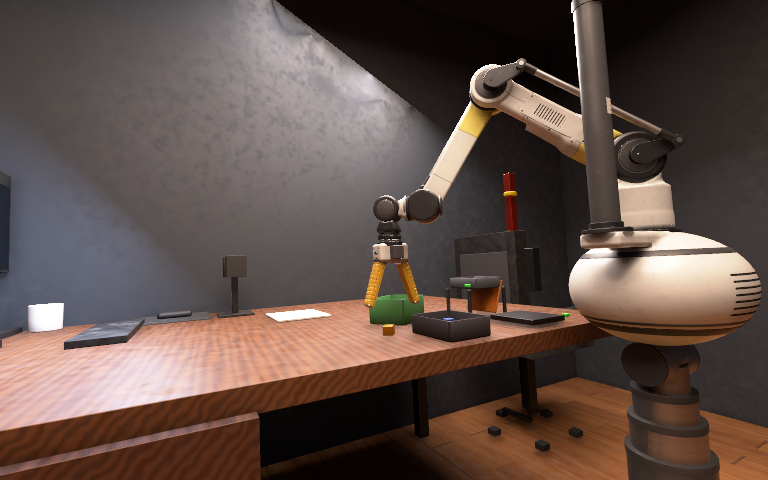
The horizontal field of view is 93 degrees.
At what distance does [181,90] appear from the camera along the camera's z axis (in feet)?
5.805

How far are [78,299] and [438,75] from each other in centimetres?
236.1

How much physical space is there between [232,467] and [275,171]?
1596mm

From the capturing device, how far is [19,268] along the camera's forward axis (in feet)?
4.754

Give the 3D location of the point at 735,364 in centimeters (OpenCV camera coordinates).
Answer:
(198.7, 70.4, 207.6)

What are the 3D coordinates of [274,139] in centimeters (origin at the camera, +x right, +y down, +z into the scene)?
(-58.4, -53.6, 195.9)

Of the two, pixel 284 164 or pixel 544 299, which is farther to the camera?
pixel 544 299

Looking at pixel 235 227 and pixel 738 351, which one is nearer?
pixel 235 227

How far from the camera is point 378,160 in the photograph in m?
2.245

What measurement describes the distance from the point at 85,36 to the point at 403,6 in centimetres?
177.7

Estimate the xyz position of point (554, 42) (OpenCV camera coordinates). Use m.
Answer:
(1.386, -1.605, 2.985)

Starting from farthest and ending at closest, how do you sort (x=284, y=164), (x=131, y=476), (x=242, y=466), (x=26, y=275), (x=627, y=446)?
(x=284, y=164)
(x=26, y=275)
(x=627, y=446)
(x=242, y=466)
(x=131, y=476)

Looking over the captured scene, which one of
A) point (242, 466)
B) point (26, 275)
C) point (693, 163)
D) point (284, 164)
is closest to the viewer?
point (242, 466)

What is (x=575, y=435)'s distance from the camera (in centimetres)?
192.2

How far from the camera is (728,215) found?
209.7 centimetres

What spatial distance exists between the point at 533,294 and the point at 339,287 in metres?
1.560

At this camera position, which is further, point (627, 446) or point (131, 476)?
point (627, 446)

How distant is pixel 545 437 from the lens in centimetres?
196.9

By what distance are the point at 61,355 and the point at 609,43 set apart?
3.474 metres

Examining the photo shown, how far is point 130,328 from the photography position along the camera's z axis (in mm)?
1169

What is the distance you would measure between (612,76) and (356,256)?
7.505 feet

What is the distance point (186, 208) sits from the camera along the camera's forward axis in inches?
68.44

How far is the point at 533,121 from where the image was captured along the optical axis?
89.7cm
